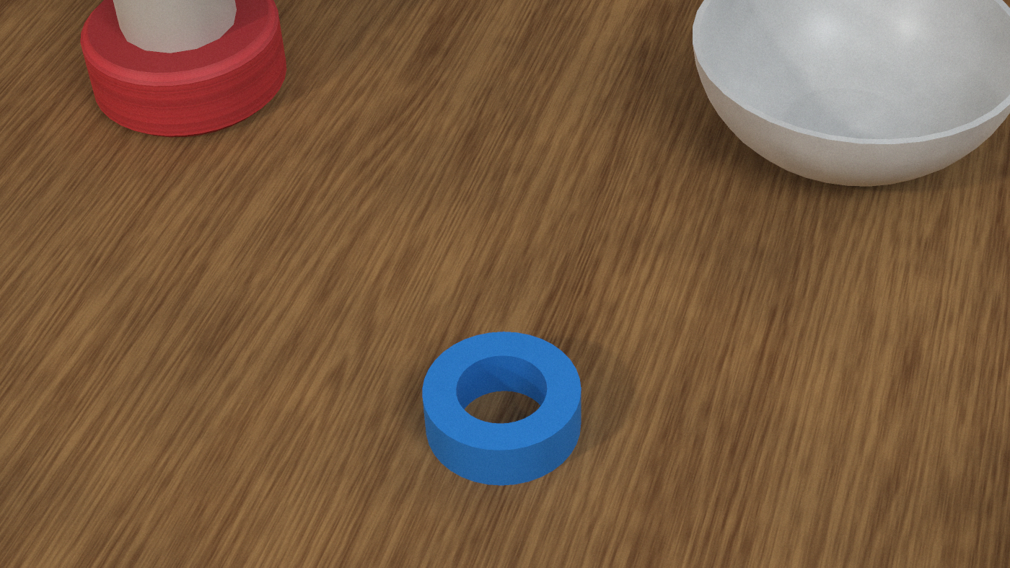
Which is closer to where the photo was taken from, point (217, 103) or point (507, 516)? point (507, 516)
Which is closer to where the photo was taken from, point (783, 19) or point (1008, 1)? point (783, 19)
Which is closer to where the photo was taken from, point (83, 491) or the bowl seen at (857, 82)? point (83, 491)
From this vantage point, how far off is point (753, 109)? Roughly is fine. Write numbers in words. twenty-four inches
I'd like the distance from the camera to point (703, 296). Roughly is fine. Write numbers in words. twenty-four inches
